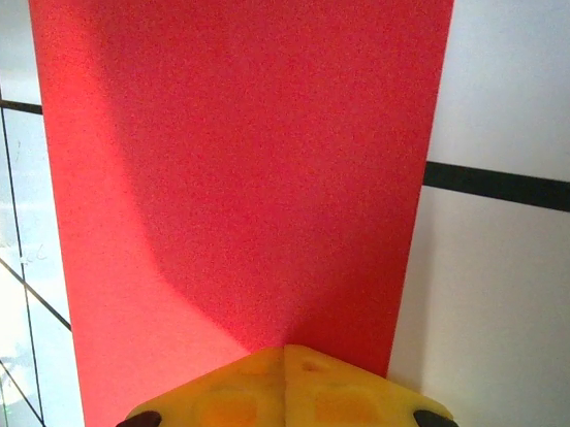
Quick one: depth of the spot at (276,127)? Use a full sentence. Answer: Looking through the camera, the spot at (276,127) is about 3.3 in away.
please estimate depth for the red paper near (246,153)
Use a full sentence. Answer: In camera coordinates, the red paper near (246,153) has a depth of 3.5 in.
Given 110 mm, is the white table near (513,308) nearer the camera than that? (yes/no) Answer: Yes
